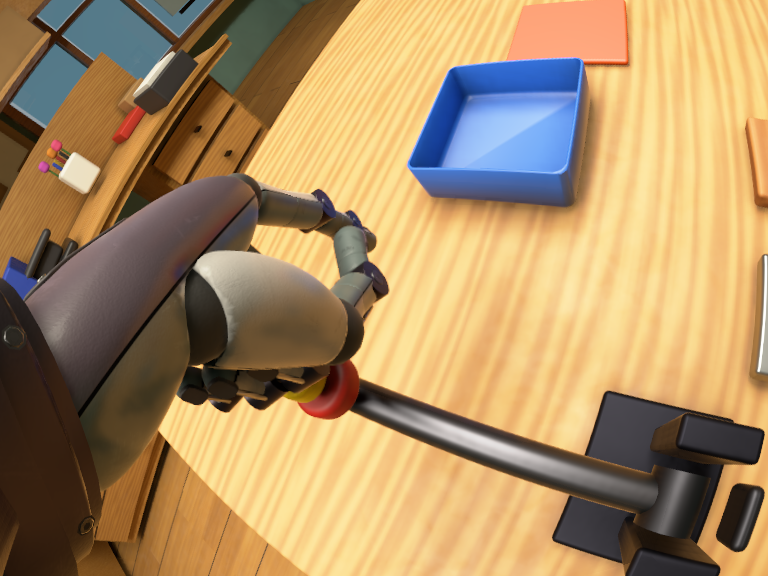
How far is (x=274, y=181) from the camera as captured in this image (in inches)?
22.16

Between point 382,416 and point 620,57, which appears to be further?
point 620,57

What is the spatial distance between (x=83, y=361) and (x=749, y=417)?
12.82 inches

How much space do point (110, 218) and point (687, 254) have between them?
157.6 cm

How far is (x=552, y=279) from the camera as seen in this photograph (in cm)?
29.3

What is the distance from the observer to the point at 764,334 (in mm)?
175

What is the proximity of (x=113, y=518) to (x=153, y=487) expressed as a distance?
0.987ft

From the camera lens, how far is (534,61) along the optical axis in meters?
0.330

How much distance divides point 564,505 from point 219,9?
147.72 inches

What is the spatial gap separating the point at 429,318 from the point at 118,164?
5.844 feet

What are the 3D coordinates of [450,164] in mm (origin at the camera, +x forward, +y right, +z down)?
(391, 68, -127)

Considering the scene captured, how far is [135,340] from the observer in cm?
5.8

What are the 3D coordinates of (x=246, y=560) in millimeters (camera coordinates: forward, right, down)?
(1198, -523, 1037)

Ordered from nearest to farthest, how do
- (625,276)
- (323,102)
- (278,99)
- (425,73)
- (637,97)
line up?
(625,276)
(637,97)
(425,73)
(323,102)
(278,99)

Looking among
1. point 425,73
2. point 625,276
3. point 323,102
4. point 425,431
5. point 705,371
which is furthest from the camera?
point 323,102

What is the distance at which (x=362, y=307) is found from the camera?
14.3 cm

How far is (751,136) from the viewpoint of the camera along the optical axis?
216 millimetres

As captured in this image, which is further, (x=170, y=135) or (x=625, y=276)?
(x=170, y=135)

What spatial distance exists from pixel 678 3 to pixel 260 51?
12.791 feet

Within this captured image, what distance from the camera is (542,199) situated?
310 mm

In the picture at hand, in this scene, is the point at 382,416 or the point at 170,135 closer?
the point at 382,416

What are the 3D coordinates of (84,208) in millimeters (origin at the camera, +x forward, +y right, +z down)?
(1592, -1527, -405)

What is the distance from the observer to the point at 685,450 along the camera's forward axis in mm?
122
